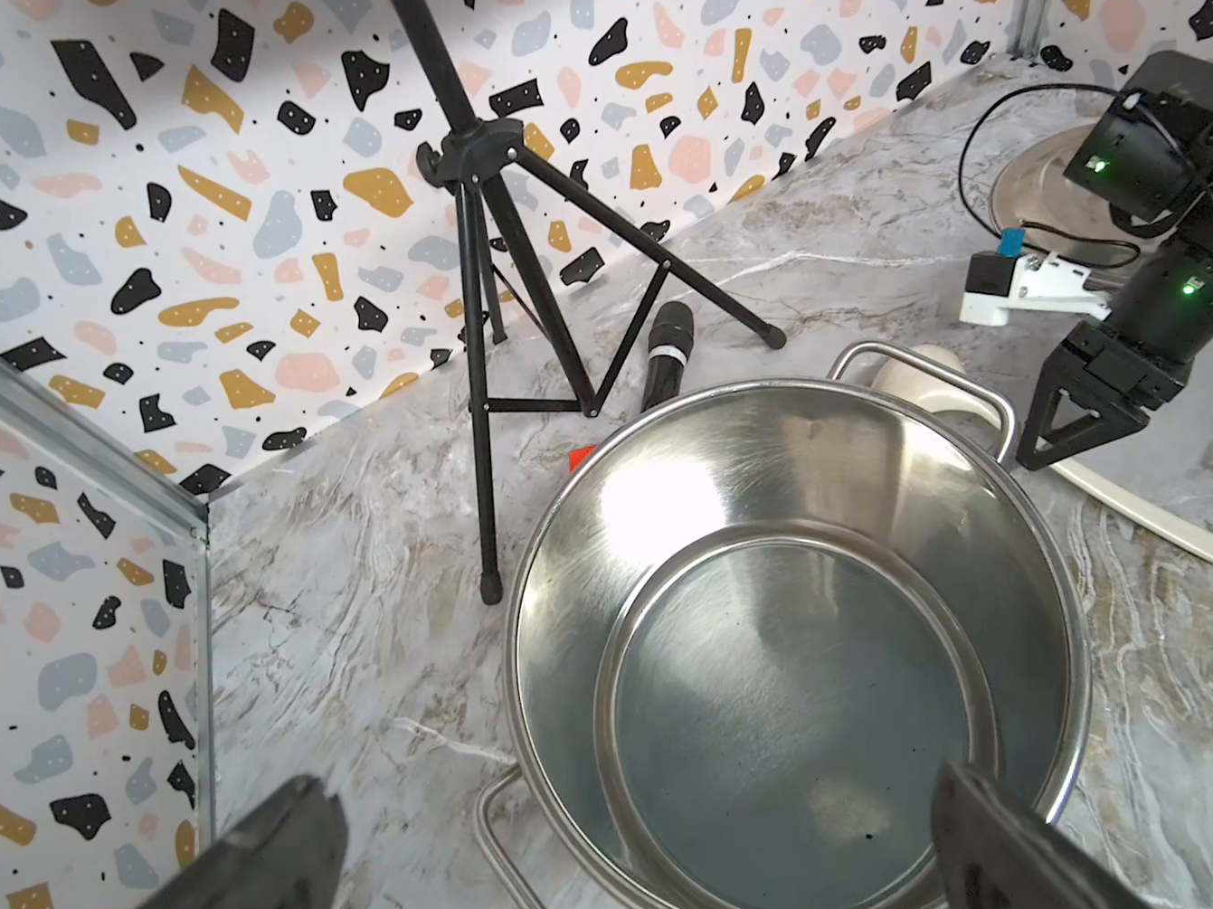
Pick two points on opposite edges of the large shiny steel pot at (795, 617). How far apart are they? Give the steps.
Physical size ~ 25.2 cm
Edge pixels: (519, 759), (1070, 588)
Size in the image = sqrt((1070 - 519)**2 + (759 - 588)**2) = 577 px
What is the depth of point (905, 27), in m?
0.739
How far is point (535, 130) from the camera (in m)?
0.627
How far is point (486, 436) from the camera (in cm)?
46.7
